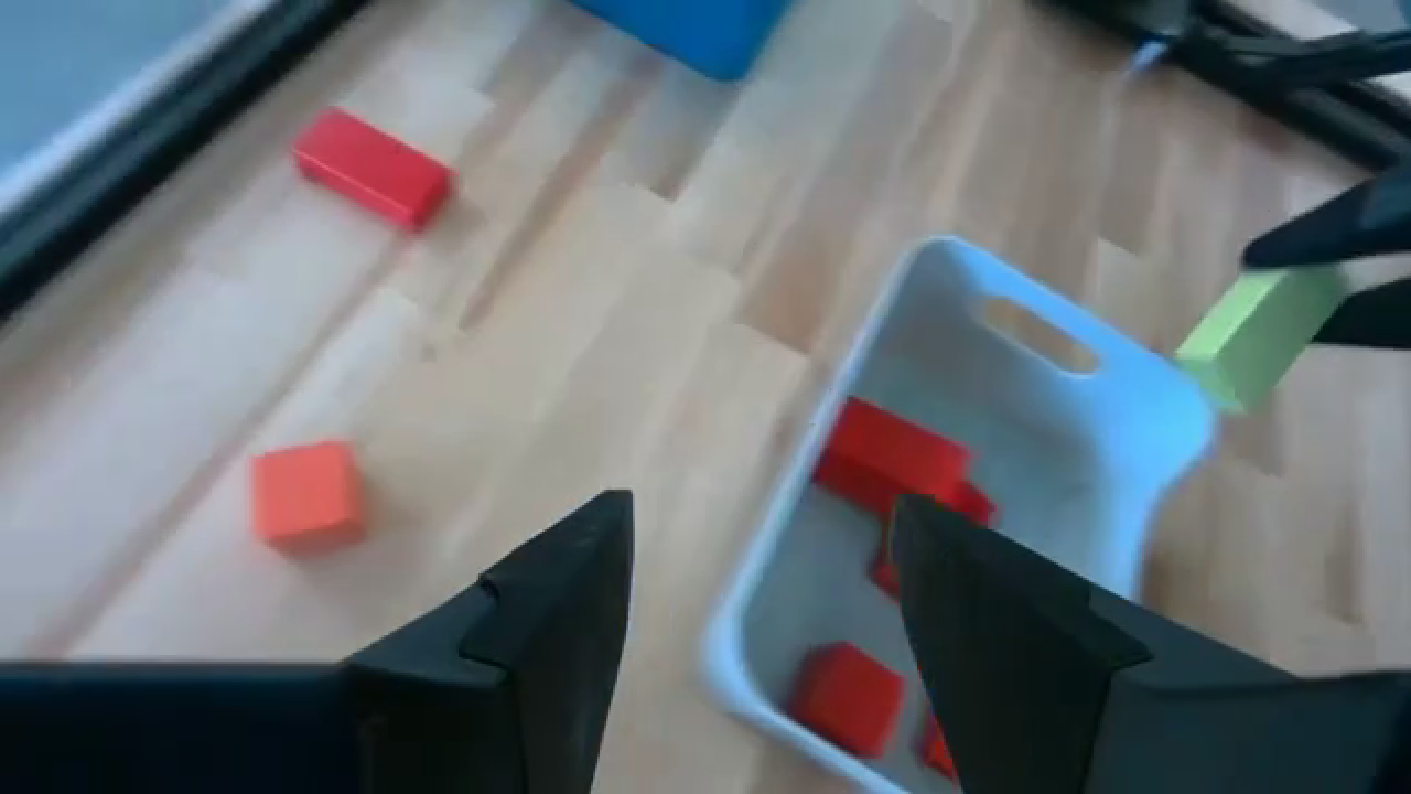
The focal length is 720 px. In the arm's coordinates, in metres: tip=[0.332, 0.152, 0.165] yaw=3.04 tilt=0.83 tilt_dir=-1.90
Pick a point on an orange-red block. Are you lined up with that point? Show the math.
Orange-red block: pixel (889, 459)
Going straight down, the gripper lands at: (627, 660)
Offset right in the image ~ 0.096 m
Offset up in the image ~ 0.074 m
Image right, in the arm's axes = (cos(yaw), sin(yaw)) = (cos(3.04), sin(3.04)) = (-0.995, 0.101)
Image up, in the arm's axes = (-sin(yaw), cos(yaw)) = (-0.101, -0.995)
Move = offset right * image right + offset up * image up = 0.096 * (-0.995, 0.101) + 0.074 * (-0.101, -0.995) = (-0.103, -0.064) m
Goal = tip + move = (0.332, 0.152) + (-0.103, -0.064) = (0.229, 0.088) m
Length of the move = sqrt((-0.103)**2 + (-0.064)**2) = 0.121 m
Lined up (within 0.02 m)? 0.121 >= 0.02, so no
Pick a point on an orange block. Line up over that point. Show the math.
Orange block: pixel (305, 488)
Going straight down, the gripper lands at: (627, 660)
Offset right in the image ~ -0.114 m
Offset up in the image ~ 0.048 m
Image right, in the arm's axes = (cos(yaw), sin(yaw)) = (cos(3.04), sin(3.04)) = (-0.995, 0.101)
Image up, in the arm's axes = (-sin(yaw), cos(yaw)) = (-0.101, -0.995)
Move = offset right * image right + offset up * image up = -0.114 * (-0.995, 0.101) + 0.048 * (-0.101, -0.995) = (0.109, -0.059) m
Goal = tip + move = (0.332, 0.152) + (0.109, -0.059) = (0.441, 0.093) m
Length of the move = sqrt(0.109**2 + (-0.059)**2) = 0.124 m
Lined up already (within 0.02 m)? 0.124 >= 0.02, so no
